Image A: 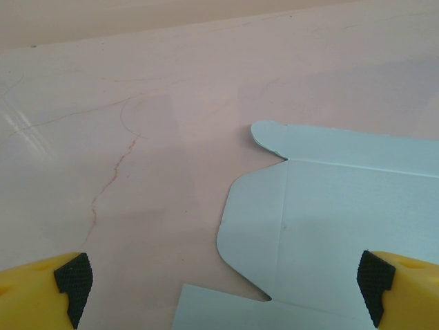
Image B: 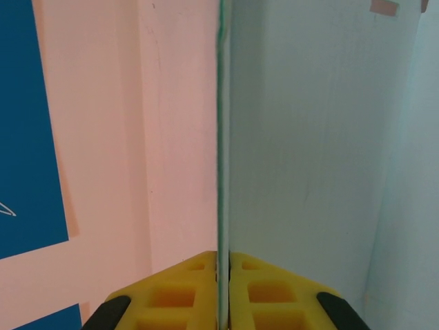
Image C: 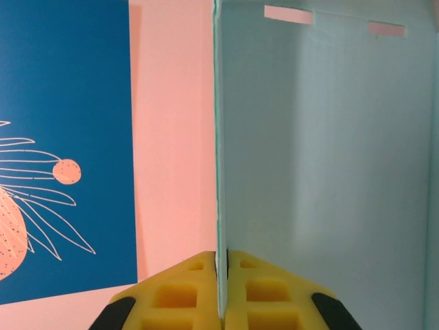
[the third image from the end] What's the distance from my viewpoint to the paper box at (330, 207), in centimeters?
17.9 cm.
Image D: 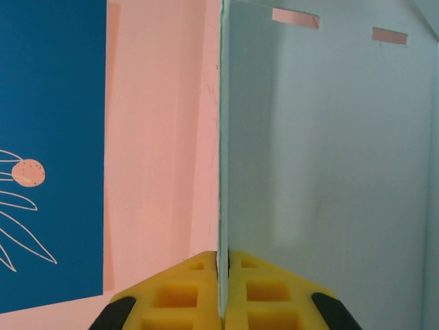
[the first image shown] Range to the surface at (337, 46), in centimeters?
It's roughly 31.0 cm from the lens.
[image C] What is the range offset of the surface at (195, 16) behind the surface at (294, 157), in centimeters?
About 26.3 cm further away.
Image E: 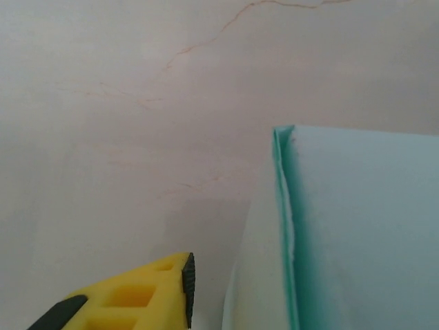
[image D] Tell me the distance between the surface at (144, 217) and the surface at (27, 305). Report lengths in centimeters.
approx 19.1 cm
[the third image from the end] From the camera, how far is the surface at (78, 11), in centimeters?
The depth is 34.2 cm.
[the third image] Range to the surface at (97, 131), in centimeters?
Roughly 37.6 cm from the viewpoint.
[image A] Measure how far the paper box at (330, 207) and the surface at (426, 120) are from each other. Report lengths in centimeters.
It comes to 12.6 cm.
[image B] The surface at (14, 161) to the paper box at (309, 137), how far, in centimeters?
About 38.6 cm apart.
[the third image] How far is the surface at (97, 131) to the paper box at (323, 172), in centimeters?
The distance is about 33.7 cm.
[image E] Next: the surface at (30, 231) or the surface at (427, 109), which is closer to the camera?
The closer one is the surface at (30, 231).
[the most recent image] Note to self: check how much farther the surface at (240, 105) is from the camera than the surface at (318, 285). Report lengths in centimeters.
Depth difference is 7.2 cm.
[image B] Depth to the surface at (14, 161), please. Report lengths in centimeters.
It's roughly 36.3 cm from the lens.
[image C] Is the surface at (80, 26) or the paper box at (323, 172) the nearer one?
Pretty sure it's the paper box at (323, 172).
